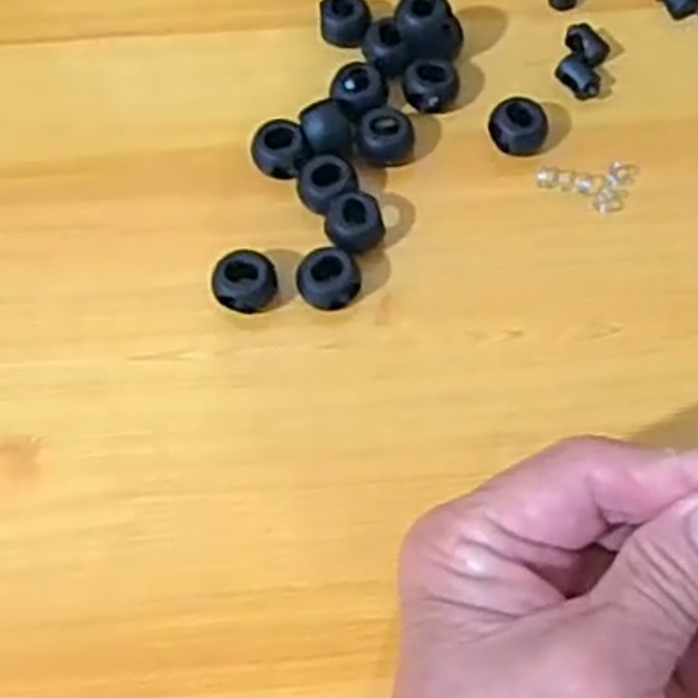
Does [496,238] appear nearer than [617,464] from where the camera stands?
No

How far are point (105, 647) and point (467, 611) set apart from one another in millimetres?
99

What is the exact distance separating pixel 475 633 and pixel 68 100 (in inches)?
8.23

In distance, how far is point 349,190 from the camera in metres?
0.290

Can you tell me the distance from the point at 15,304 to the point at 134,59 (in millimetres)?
88

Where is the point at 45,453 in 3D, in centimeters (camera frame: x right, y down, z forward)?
(-7.9, 2.6, 27.6)

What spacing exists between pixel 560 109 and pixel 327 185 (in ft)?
0.262

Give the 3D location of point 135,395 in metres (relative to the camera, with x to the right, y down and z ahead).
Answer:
(-0.057, 0.012, 0.282)

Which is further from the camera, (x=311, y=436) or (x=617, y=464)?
(x=311, y=436)

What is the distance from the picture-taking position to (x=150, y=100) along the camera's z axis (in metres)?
0.317

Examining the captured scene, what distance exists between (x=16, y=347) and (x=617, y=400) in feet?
0.541

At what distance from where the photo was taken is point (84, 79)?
1.055 ft

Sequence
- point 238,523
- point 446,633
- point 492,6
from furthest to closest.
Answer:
1. point 492,6
2. point 238,523
3. point 446,633

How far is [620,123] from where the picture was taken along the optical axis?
30.7 cm

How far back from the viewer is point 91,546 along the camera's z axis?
0.267 m

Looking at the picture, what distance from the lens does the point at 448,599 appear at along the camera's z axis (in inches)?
8.24

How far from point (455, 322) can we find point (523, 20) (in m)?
0.110

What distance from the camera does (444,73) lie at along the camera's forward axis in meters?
0.302

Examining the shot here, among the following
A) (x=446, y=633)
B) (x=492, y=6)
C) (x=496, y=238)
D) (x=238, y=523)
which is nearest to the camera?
(x=446, y=633)

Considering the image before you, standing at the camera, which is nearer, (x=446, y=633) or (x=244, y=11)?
(x=446, y=633)

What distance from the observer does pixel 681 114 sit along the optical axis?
307 mm

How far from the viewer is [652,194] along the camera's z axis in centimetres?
29.7

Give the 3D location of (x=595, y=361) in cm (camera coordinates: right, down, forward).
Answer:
(6.8, 0.3, 27.9)
